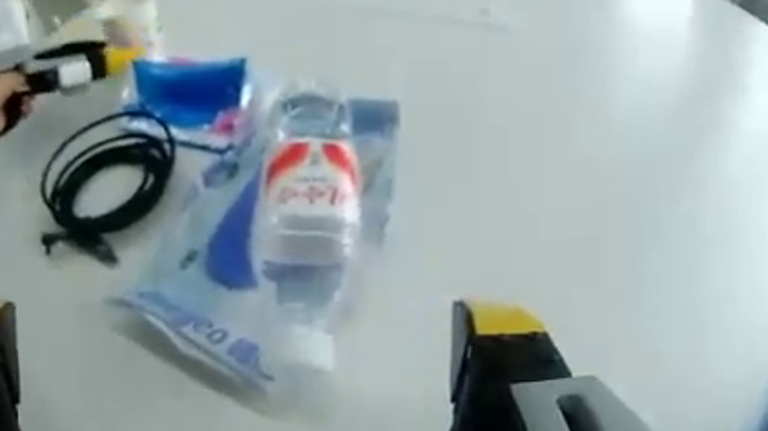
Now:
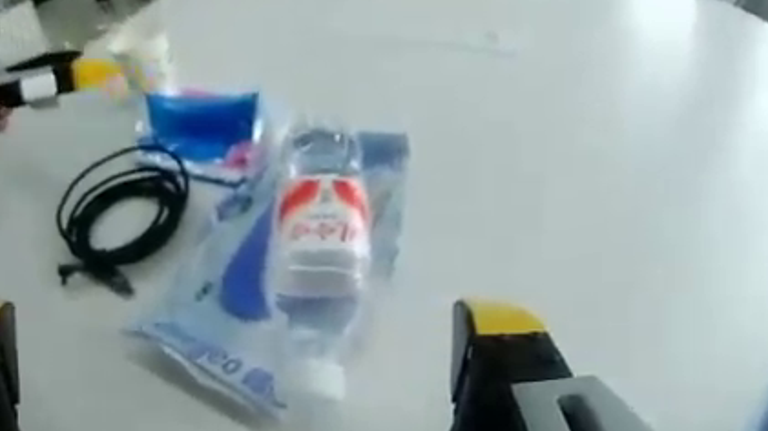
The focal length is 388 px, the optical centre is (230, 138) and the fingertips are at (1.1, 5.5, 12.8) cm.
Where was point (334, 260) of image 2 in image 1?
[323, 225]
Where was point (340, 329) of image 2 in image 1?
[328, 296]
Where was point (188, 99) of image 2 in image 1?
[176, 66]
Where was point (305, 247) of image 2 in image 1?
[293, 211]
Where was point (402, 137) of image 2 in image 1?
[393, 105]
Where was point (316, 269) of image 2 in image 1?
[304, 233]
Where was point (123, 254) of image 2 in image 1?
[107, 222]
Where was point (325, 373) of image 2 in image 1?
[313, 342]
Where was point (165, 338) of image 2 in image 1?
[148, 307]
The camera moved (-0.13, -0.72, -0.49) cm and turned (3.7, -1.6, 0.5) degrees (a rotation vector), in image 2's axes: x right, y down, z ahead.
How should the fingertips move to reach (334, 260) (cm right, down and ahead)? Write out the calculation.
Same point in image 1: (323, 225)
Lens distortion: small
Without the rotation = (323, 225) rotated by (-3.7, 1.6, -0.5) degrees = (337, 252)
Disparity in y = 252 - 260 = -8 px, too small to triangulate
Depth by eye ≈ 16.6 cm
Right of the camera ≈ 4.8 cm
Down from the camera ≈ 5.6 cm
Offset = (right, down, depth) - fingertips = (4.8, 5.6, 16.6) - (1.1, 5.5, 12.8) = (3.7, 0.1, 3.8) cm
Between the fingers? no
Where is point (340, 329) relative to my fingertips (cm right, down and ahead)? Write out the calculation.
Same point in image 1: (328, 296)
Lens distortion: too large to triangulate
Depth by eye ≈ 18.4 cm
Right of the camera ≈ 5.9 cm
Down from the camera ≈ 10.2 cm
Offset = (right, down, depth) - fingertips = (5.9, 10.2, 18.4) - (1.1, 5.5, 12.8) = (4.8, 4.7, 5.6) cm
Between the fingers? no
